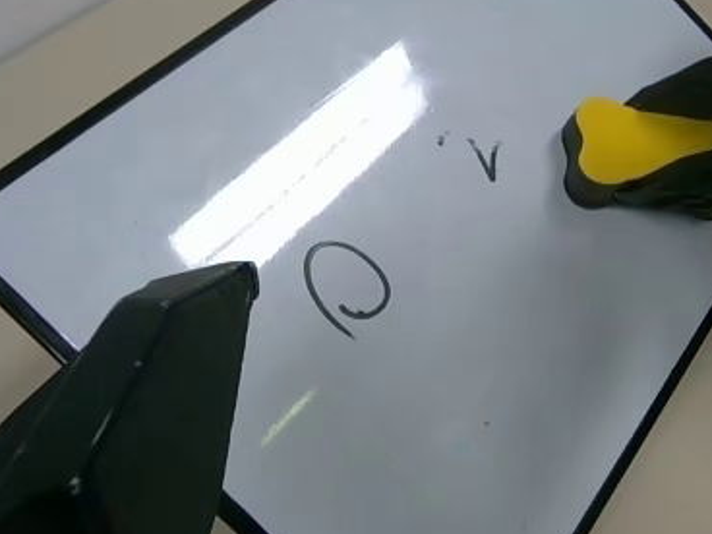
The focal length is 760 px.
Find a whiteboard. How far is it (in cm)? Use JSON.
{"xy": [432, 442], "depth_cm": 23.2}
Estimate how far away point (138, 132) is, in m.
0.226
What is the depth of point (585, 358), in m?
0.262
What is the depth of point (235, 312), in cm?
9.7
